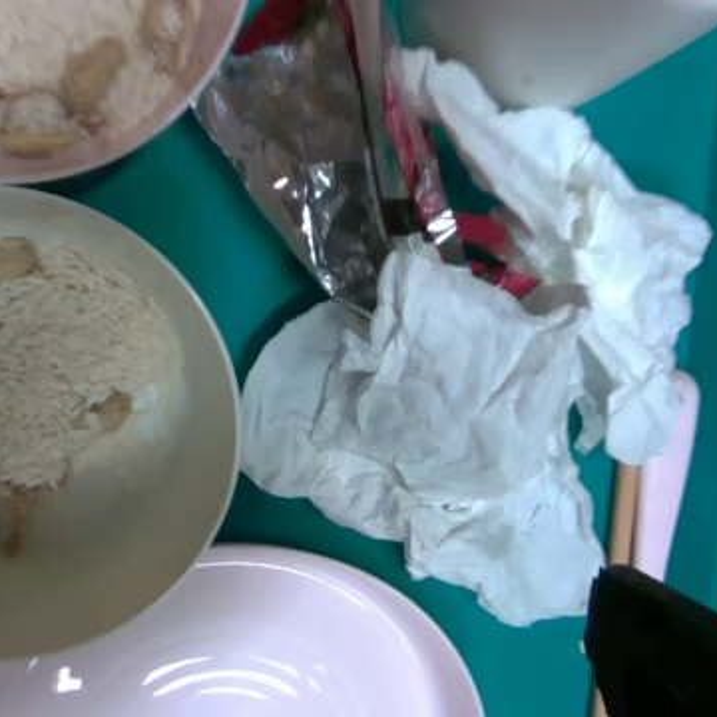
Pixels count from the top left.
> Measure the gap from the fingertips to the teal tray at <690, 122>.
22.0 centimetres
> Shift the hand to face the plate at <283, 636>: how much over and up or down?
right by 0.1 centimetres; down by 11.3 centimetres
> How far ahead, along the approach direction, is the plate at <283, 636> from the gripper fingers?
8.9 centimetres
